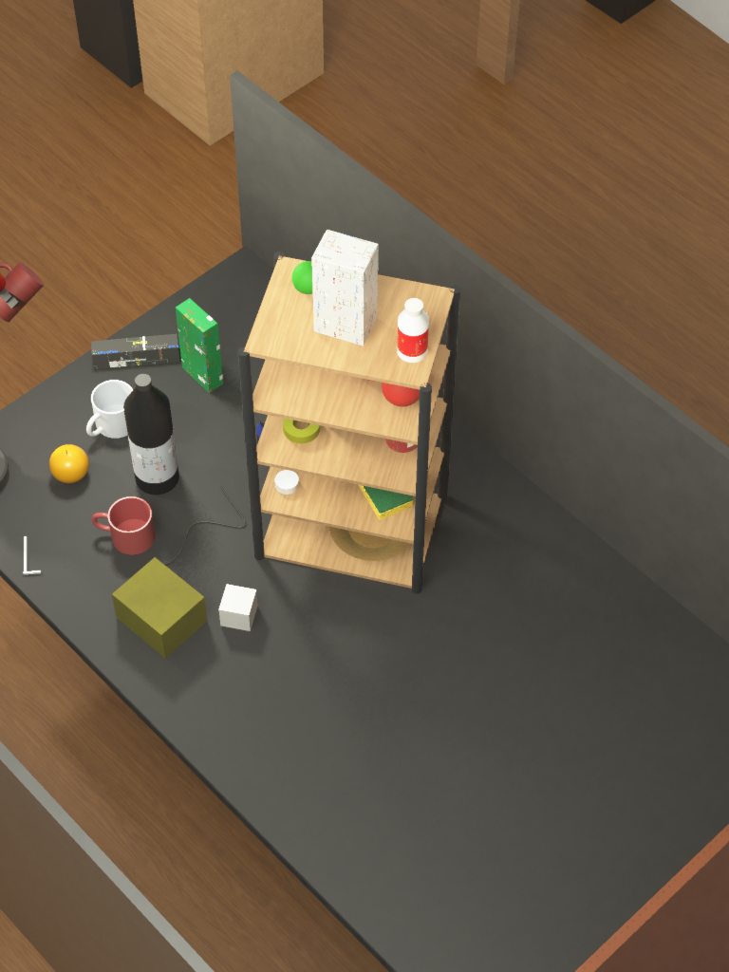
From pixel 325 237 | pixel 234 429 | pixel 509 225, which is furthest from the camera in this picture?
pixel 509 225

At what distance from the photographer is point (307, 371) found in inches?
133.44

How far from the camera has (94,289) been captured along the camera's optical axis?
5.049m

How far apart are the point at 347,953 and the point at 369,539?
90.8cm

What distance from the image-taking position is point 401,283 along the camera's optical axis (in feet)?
10.846

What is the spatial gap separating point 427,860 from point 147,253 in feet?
7.502

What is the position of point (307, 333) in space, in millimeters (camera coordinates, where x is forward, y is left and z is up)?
(3240, 97, 258)

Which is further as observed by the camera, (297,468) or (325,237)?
(297,468)

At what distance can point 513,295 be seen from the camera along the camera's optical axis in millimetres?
3479

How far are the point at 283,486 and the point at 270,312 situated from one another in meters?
0.447

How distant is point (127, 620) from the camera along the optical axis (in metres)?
3.605

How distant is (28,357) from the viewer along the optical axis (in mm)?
4916

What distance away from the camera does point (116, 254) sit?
16.802 ft

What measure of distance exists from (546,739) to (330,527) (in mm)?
602

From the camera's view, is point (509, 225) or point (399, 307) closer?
point (399, 307)

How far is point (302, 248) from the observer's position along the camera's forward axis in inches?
157.50

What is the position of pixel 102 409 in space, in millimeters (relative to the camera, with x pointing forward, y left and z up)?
(3928, 536, 157)
